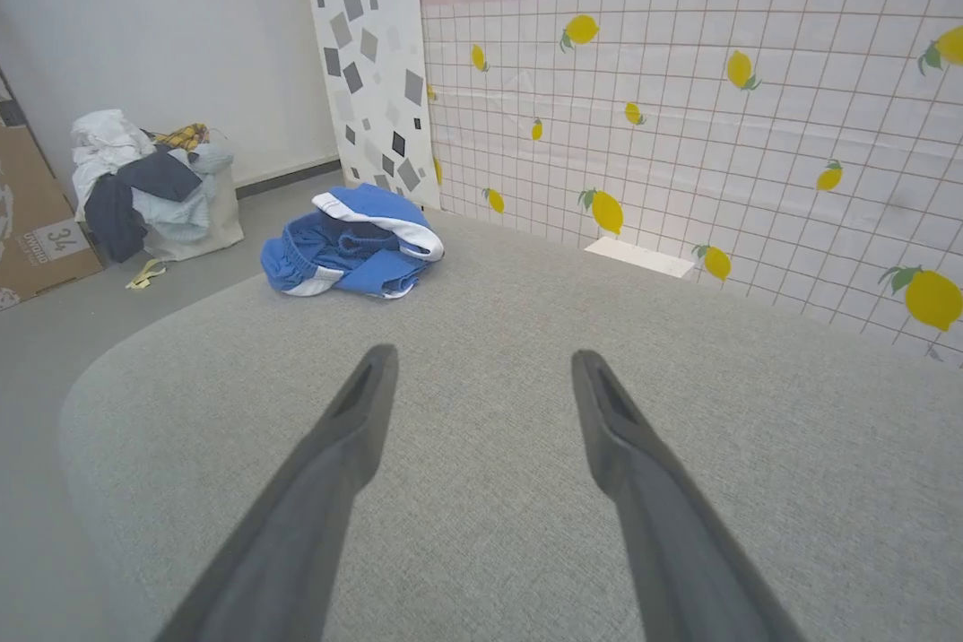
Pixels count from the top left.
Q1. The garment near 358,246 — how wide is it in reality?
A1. approx. 16.1 centimeters

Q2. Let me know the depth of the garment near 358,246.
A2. approx. 48.6 centimeters

